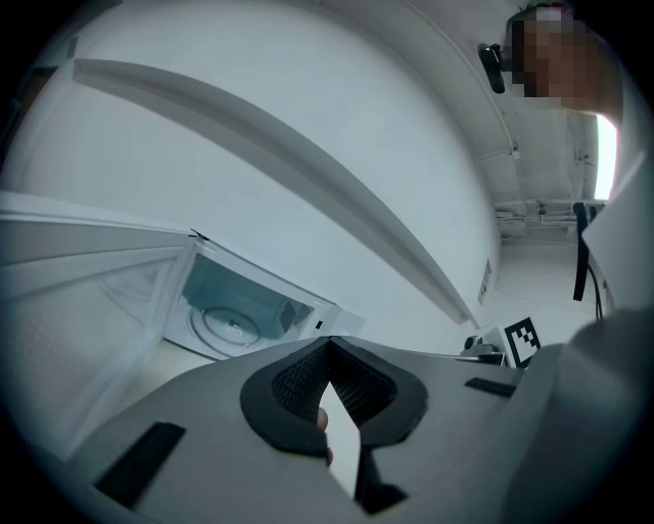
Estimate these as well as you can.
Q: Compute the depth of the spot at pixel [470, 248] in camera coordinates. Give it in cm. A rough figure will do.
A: Roughly 113 centimetres
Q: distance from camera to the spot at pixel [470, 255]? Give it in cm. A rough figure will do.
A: Roughly 114 centimetres
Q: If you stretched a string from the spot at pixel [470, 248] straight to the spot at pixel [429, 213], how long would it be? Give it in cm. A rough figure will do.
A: Roughly 79 centimetres
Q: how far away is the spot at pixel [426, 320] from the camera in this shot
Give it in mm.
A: Roughly 1130 millimetres
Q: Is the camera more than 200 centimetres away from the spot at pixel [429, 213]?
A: No
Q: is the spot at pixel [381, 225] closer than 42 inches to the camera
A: Yes
